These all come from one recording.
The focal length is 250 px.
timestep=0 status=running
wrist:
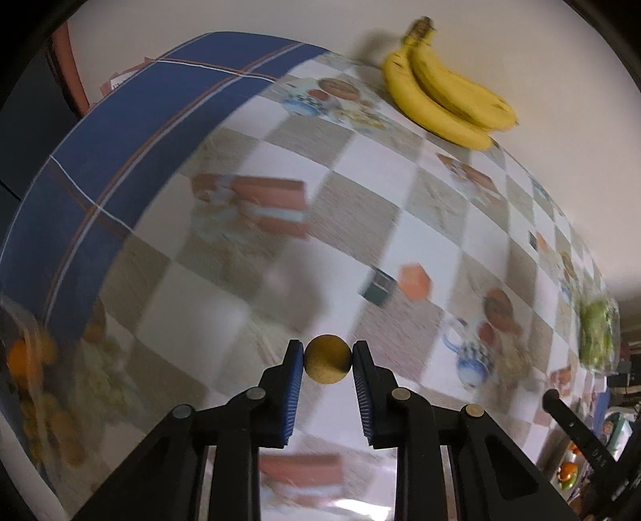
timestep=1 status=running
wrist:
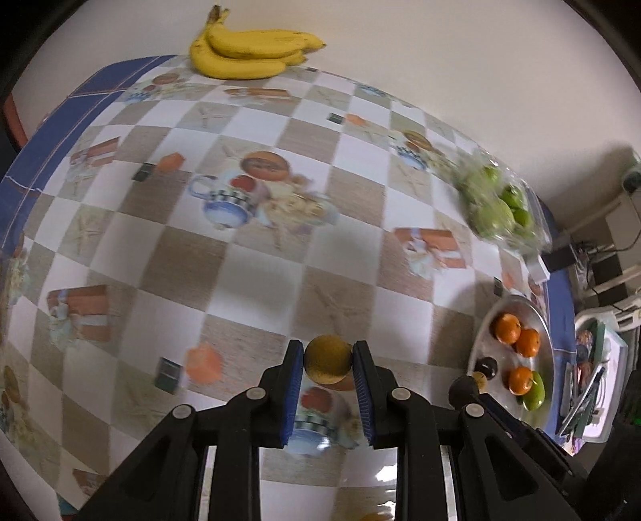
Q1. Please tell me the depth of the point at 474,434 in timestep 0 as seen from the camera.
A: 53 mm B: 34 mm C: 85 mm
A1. A

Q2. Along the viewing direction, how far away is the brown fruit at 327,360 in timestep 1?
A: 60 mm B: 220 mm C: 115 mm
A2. C

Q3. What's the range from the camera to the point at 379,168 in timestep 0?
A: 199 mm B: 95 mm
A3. A

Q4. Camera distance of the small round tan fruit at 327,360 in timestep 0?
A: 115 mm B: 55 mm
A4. A

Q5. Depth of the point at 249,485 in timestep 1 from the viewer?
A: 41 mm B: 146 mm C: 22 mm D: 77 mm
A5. A

